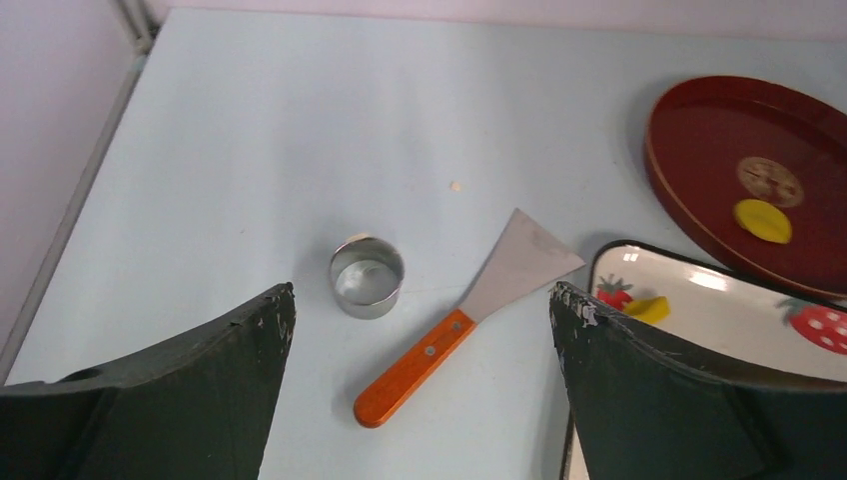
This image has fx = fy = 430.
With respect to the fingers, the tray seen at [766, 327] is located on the right.
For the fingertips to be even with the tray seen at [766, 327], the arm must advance 10.2 cm.
